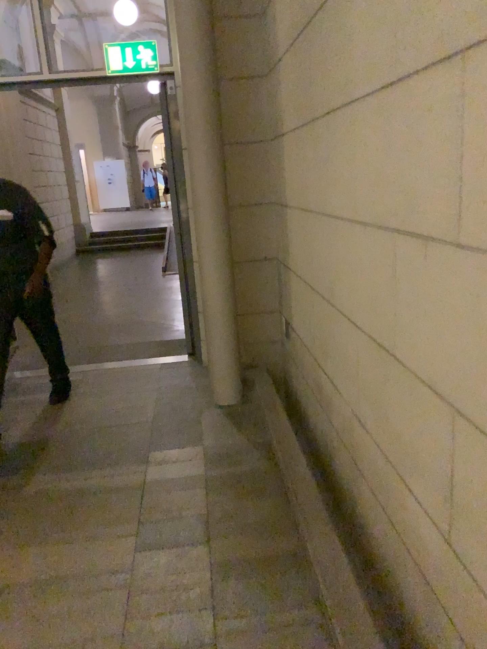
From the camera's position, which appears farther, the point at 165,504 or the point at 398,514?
the point at 165,504

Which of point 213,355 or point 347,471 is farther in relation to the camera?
point 213,355

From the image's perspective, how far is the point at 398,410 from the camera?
1.71 meters

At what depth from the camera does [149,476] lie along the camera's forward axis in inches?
106

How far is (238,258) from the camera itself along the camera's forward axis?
3879 millimetres

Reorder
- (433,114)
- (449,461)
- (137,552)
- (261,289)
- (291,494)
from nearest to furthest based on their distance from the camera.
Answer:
(433,114) → (449,461) → (137,552) → (291,494) → (261,289)

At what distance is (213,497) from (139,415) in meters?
1.07

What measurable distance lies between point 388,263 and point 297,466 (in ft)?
4.31

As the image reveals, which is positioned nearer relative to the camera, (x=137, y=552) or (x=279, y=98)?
(x=137, y=552)

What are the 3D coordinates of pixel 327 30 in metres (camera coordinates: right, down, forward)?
(0.32, -1.08, 2.02)

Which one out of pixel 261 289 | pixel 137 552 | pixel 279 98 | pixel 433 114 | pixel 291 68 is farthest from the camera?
pixel 261 289

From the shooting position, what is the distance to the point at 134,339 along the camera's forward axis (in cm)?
482

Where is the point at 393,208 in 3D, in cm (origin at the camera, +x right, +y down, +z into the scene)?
(44, -32, 158)

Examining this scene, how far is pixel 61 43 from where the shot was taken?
3.73m

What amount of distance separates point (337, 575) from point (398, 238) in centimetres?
116

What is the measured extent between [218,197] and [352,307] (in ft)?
4.50

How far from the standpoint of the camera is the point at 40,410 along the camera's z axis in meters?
3.60

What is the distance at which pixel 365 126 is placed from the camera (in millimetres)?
1730

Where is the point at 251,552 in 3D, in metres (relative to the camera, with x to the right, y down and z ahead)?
(0.03, 0.93, 2.11)

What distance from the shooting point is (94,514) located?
7.93 ft

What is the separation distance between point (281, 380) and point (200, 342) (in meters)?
0.78

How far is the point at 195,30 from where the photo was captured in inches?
116

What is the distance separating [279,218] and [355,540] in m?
2.01
